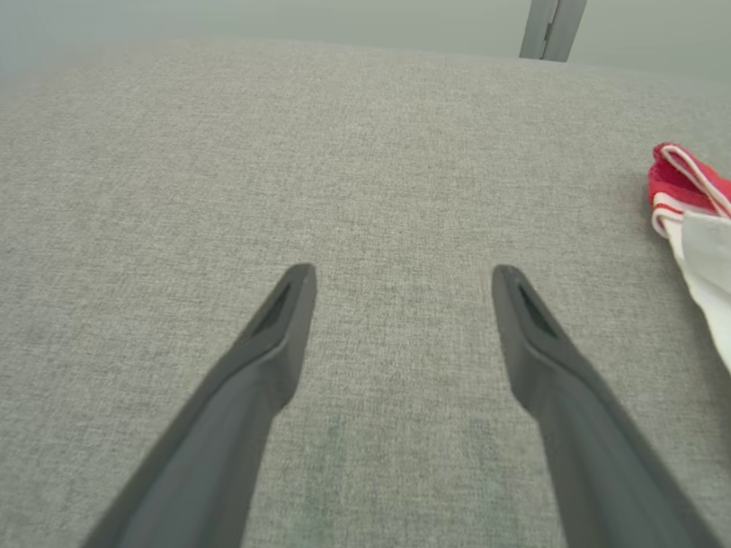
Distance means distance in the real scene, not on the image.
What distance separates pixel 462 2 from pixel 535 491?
646 mm

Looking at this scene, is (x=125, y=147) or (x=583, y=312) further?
(x=125, y=147)

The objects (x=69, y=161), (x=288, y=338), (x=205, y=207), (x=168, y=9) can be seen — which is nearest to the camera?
(x=288, y=338)

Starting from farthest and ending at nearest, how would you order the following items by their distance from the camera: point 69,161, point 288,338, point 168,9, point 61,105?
1. point 168,9
2. point 61,105
3. point 69,161
4. point 288,338

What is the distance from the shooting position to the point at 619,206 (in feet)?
0.700

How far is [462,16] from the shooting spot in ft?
1.976

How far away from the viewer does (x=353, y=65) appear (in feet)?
1.089

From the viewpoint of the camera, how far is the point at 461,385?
0.511 ft

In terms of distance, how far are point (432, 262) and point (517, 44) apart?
58.6cm

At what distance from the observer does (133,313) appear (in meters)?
0.175

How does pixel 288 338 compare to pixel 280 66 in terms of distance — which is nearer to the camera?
pixel 288 338

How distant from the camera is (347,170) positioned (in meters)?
0.232

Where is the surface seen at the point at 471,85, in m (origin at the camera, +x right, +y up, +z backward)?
(0.078, 0.138, -0.308)

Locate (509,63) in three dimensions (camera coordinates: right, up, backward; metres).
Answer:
(0.122, 0.178, -0.353)

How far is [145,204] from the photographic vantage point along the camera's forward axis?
216 mm

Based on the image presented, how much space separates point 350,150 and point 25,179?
0.171 m

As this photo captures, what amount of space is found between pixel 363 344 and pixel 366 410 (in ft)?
0.082

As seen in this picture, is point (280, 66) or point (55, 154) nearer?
point (55, 154)

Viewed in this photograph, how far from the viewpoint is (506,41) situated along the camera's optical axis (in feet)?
2.045

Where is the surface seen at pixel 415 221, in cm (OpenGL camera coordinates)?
(2.4, 2.5, -20.6)

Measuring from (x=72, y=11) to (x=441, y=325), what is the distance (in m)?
0.782

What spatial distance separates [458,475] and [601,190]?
167 mm

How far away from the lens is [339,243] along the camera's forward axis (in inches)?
7.80
